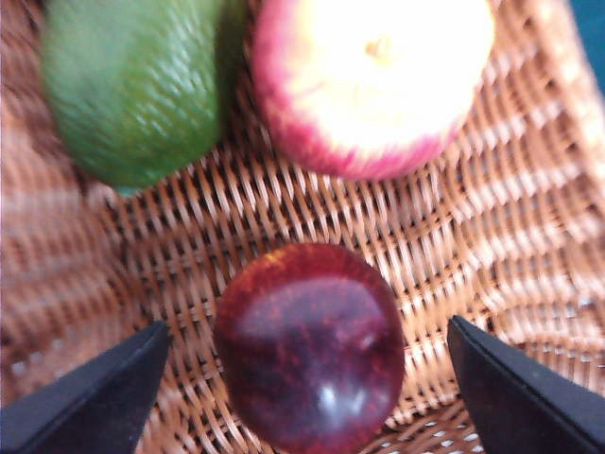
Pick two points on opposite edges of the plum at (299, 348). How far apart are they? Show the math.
Actual size ~ 5.4 cm
Opposite edges: (216, 348), (404, 348)
Apparent size = 404 - 216 = 188 px
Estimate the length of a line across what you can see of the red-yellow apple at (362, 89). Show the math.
Actual size ~ 6.2 cm
Opposite edges: (255, 89), (478, 89)
Apparent size = 478 - 255 = 223 px
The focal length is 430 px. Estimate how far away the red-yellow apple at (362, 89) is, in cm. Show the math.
Distance = focal length * actual size / apparent size = 430 * 6.2 / 223 = 12.0 cm
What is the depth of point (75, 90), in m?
0.118
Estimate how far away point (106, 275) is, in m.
0.152
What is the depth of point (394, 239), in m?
0.179
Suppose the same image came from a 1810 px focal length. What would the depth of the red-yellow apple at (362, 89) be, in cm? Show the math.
Distance = focal length * actual size / apparent size = 1810 * 6.2 / 223 = 50.3 cm
